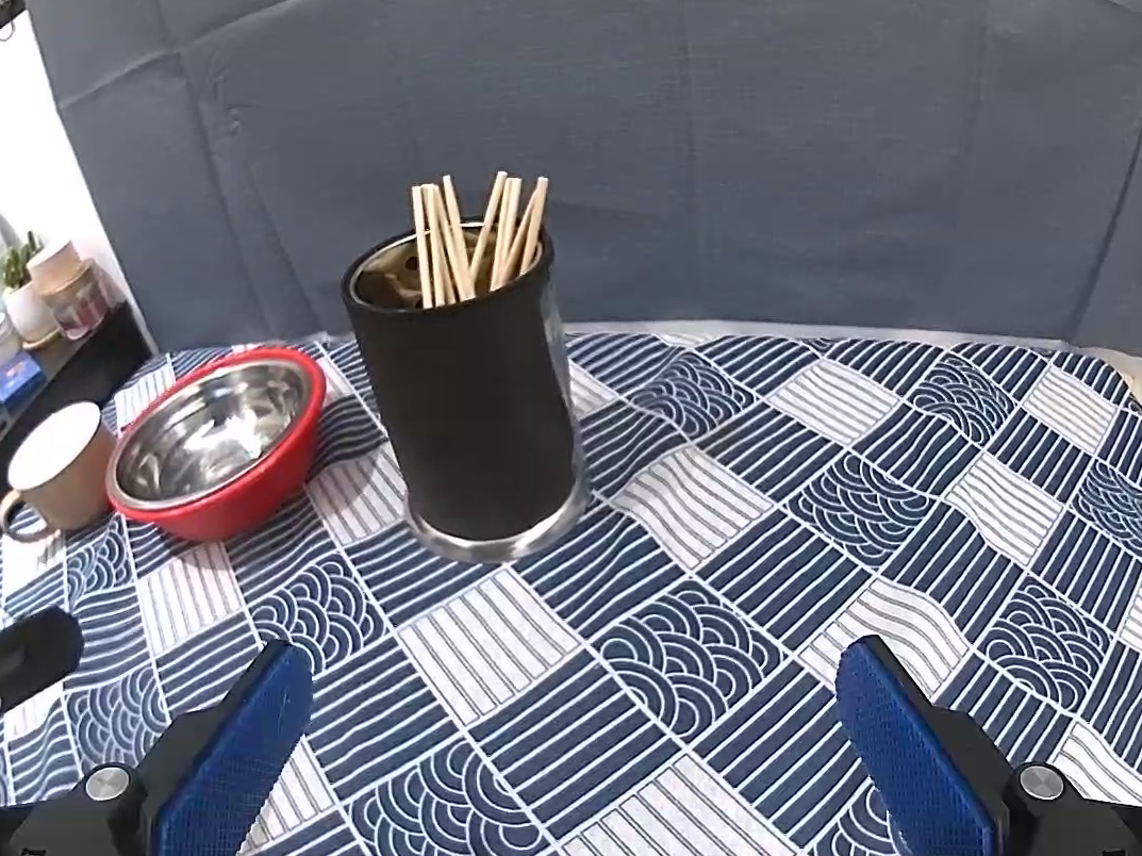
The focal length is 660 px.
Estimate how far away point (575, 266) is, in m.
0.493
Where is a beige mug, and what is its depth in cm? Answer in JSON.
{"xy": [62, 461], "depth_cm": 39.1}
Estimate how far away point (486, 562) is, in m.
0.372
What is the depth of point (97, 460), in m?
0.413
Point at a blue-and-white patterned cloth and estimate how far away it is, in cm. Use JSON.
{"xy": [576, 851], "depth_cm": 24.7}
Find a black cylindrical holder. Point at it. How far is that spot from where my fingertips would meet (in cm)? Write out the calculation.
Where the fingertips would meet: at (568, 644), depth ≈ 12.9 cm
Black cylindrical holder: at (469, 380), depth ≈ 29.9 cm
Ahead = object depth - fingertip depth = 29.9 - 12.9 = 17.0 cm
Right of the fingertips ≈ -4.4 cm
Down from the fingertips ≈ -7.5 cm
Total distance = sqrt(ahead^2 + right^2 + down^2) = sqrt(17.0^2 + (-4.4)^2 + (-7.5)^2) = 19.1 cm
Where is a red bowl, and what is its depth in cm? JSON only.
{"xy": [227, 509], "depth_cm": 36.2}
